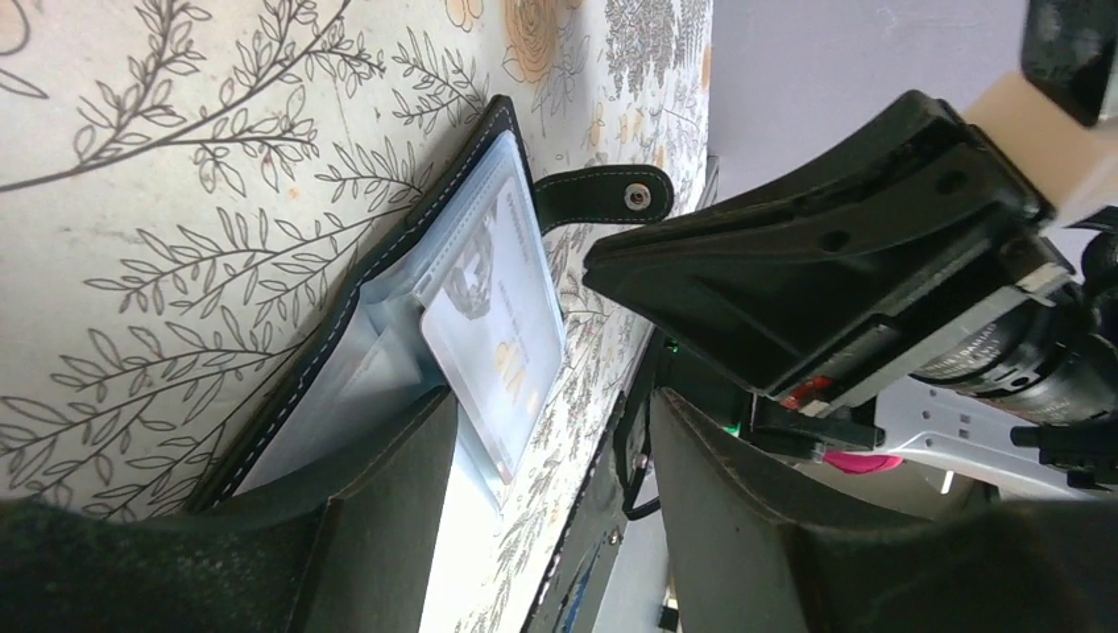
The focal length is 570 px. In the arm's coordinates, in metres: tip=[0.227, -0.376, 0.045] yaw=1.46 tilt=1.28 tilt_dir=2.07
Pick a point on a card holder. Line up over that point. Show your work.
Card holder: at (615, 194)
Where the gripper would land: (478, 382)
Gap right in the picture ≈ 0.063 m
Gap up in the picture ≈ 0.047 m
Picture right, in the arm's axes = (cos(yaw), sin(yaw)) = (cos(1.46), sin(1.46)) = (0.111, 0.994)
Picture up, in the arm's axes = (-sin(yaw), cos(yaw)) = (-0.994, 0.111)
Move = gap right × picture right + gap up × picture up = 0.063 × (0.111, 0.994) + 0.047 × (-0.994, 0.111) = (-0.040, 0.068) m
Goal = tip + move = (0.227, -0.376) + (-0.040, 0.068) = (0.187, -0.308) m
Distance to move = √((-0.040)² + 0.068²) = 0.079 m
Lined up before moving (within 0.02 m)? 0.079 ≥ 0.02, so no
